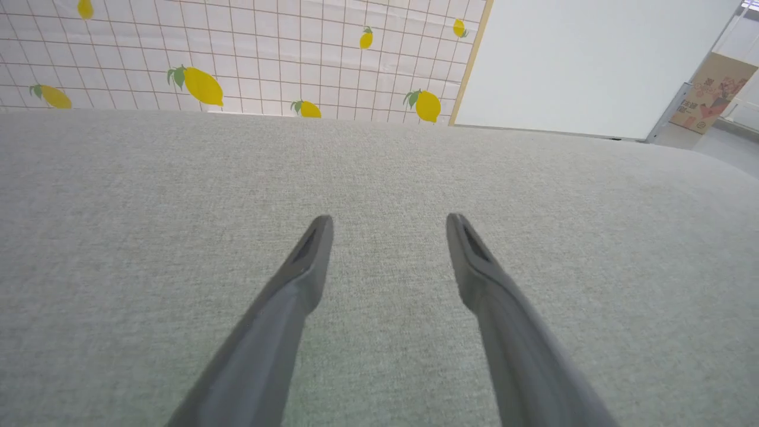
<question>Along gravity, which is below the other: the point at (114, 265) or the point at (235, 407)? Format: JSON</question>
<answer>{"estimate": "point at (114, 265)"}</answer>
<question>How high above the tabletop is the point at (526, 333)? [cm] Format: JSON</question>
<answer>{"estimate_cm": 6.3}</answer>
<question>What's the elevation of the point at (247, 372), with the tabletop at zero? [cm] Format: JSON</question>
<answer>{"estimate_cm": 5.3}</answer>
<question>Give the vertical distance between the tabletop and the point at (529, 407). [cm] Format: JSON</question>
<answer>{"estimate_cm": 6.1}</answer>
